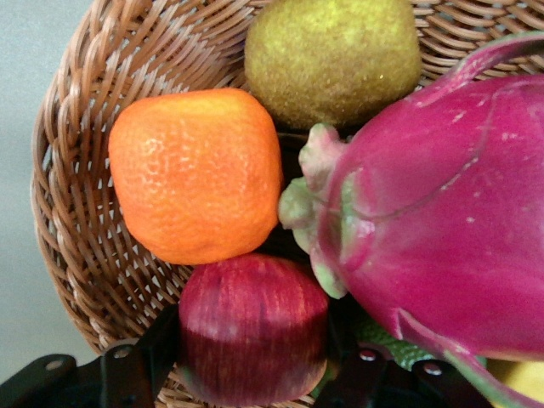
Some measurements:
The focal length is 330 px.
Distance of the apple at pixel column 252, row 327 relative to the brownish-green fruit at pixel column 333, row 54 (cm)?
10.1 centimetres.
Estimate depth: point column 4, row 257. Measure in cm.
21.5 centimetres.
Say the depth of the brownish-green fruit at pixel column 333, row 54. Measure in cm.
11.2 centimetres.
